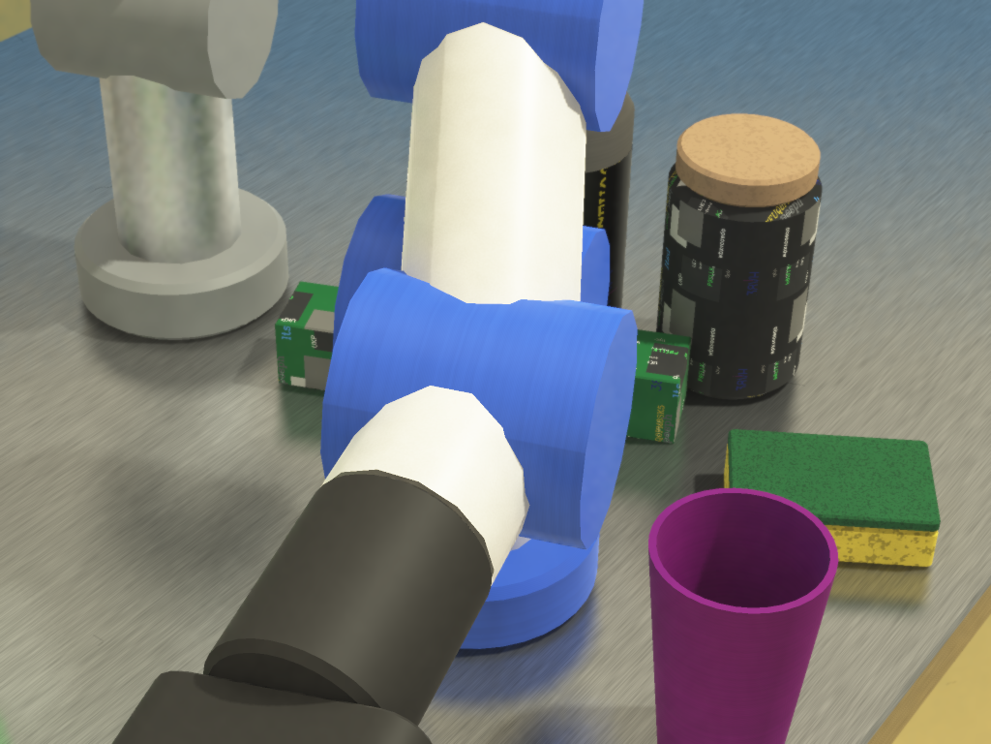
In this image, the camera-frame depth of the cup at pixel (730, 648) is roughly sixty-eight centimetres.
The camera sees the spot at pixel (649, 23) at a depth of one hundred thirty-one centimetres.
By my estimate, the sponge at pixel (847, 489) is eighty-six centimetres from the camera.
